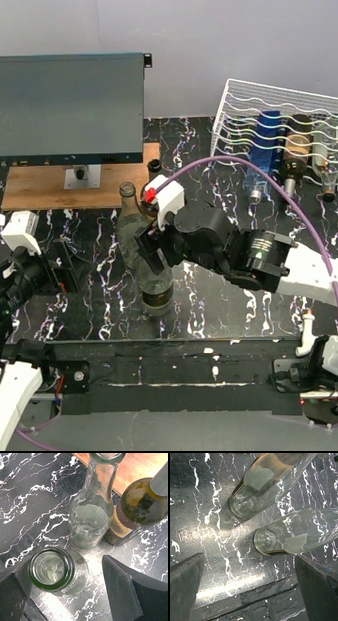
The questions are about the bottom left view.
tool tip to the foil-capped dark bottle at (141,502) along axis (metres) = 0.091
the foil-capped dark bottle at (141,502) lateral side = right
